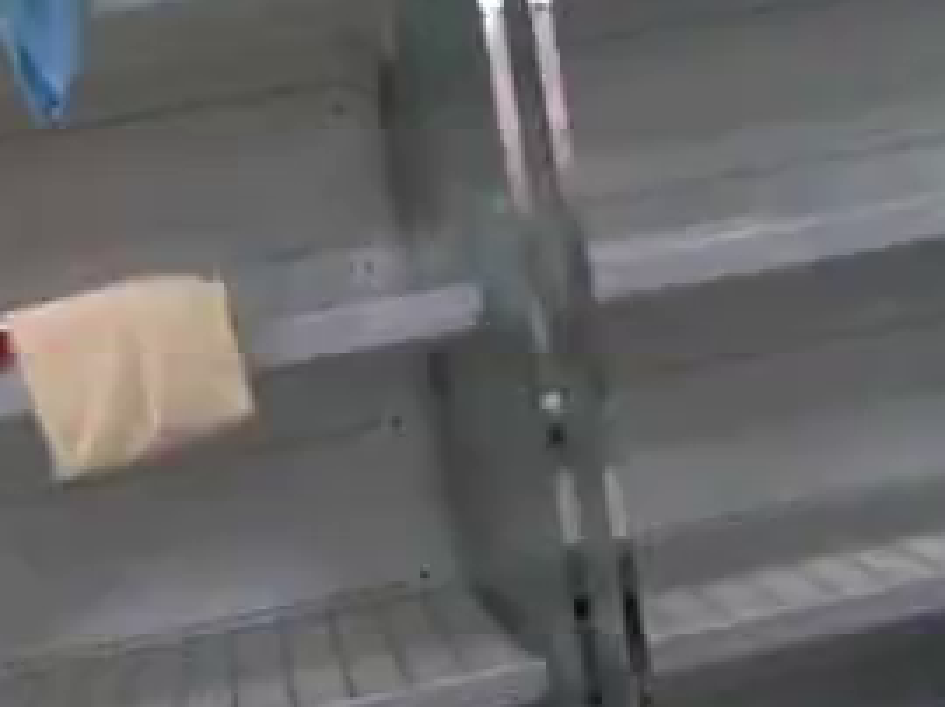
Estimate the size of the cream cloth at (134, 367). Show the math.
Real span ≈ 19.1 cm
Edge pixels: (34, 401), (237, 333)
Span in the image = √((237 − 34)² + (401 − 333)²) = 214 px
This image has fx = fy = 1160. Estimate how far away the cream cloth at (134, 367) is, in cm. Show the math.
Distance from the camera = focal length × real span ÷ span in the image = 1160 × 19.1 ÷ 214 = 103.5 cm
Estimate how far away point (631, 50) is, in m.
1.450
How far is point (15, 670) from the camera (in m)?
1.400
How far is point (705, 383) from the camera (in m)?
1.485
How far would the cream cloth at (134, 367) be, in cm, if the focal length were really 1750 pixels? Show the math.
Distance from the camera = focal length × real span ÷ span in the image = 1750 × 19.1 ÷ 214 = 156.2 cm
